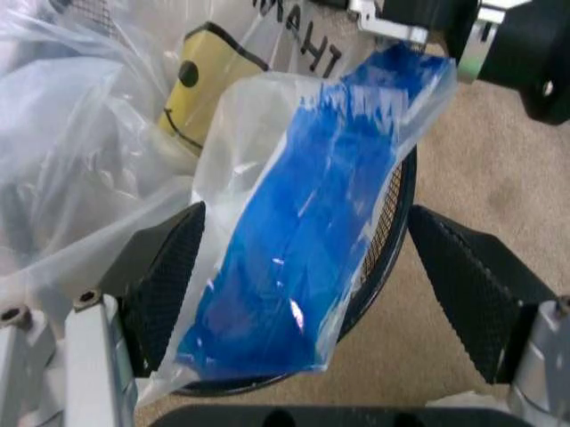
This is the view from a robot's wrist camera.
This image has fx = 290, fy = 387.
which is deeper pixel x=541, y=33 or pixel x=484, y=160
pixel x=484, y=160

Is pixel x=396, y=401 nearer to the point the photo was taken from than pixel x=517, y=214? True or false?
True

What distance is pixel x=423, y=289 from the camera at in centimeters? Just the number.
55.5

